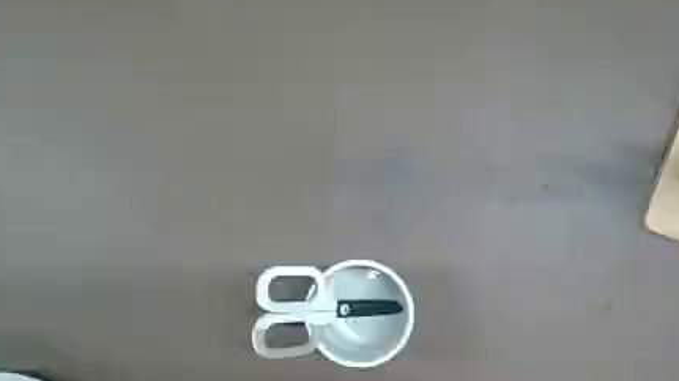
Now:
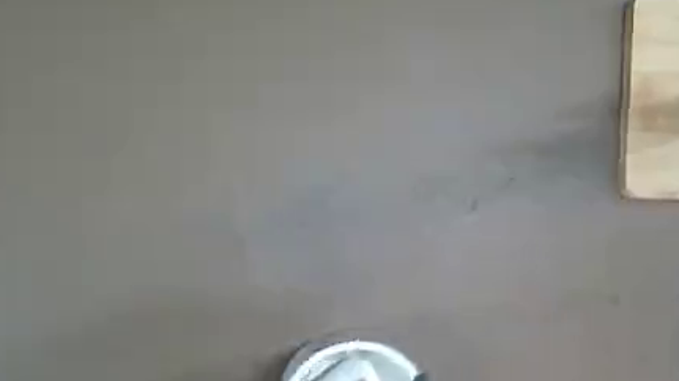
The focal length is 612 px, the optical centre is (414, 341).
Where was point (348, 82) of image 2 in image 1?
[449, 76]
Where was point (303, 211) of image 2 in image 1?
[385, 160]
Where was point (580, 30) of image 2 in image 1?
[648, 85]
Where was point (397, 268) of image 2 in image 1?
[440, 224]
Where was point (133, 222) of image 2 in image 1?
[267, 131]
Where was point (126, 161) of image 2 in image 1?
[277, 88]
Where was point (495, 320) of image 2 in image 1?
[502, 289]
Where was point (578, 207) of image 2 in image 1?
[600, 223]
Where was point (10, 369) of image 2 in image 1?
[158, 204]
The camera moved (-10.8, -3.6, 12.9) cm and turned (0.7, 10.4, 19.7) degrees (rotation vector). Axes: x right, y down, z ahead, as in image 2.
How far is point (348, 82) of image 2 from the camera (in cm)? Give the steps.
Same point in image 1: (449, 76)
Lens distortion: small
Without the rotation = (449, 76) rotated by (-0.7, -10.4, -19.7) degrees = (248, 103)
Parallax in x = 248 - 348 = -100 px
Pixels from centre = 248 - 414 = -166 px
Depth = (focal length * move right - pixels from centre * move ahead) / parallax = (612 * (-10.8) - (-166) * 12.9) / (-100) = (-6609.6 - (-2141.4)) / (-100) = -4468.2 / (-100) = 44.7 cm
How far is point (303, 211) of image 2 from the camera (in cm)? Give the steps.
Same point in image 1: (385, 160)
Lens distortion: small
Without the rotation = (385, 160) rotated by (-0.7, -10.4, -19.7) degrees = (213, 202)
Parallax in x = 213 - 303 = -90 px
Pixels from centre = 213 - 414 = -201 px
Depth = (focal length * move right - pixels from centre * move ahead) / parallax = (612 * (-10.8) - (-201) * 12.9) / (-90) = (-6609.6 - (-2592.9)) / (-90) = -4016.7 / (-90) = 44.6 cm
